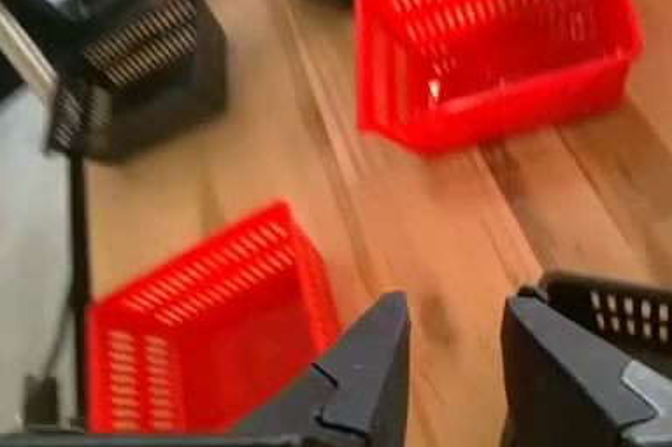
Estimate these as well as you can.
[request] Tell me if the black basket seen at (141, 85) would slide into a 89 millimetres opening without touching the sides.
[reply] no
